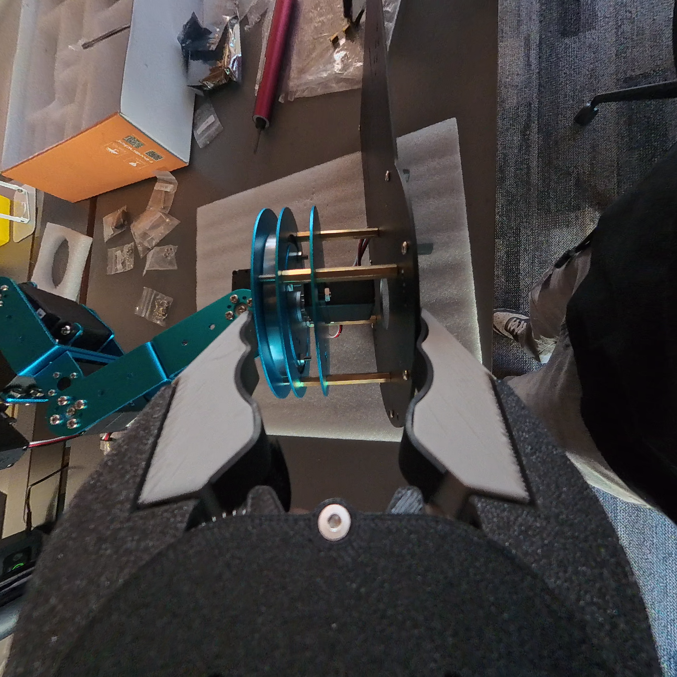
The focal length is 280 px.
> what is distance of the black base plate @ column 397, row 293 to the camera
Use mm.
138
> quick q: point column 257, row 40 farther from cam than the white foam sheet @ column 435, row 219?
Yes
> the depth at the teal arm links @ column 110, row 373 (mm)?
168
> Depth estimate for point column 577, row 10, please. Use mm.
1152
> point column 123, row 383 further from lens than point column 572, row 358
No
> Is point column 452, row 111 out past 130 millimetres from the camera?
Yes
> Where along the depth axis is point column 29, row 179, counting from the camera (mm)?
426
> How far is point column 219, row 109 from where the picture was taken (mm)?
371
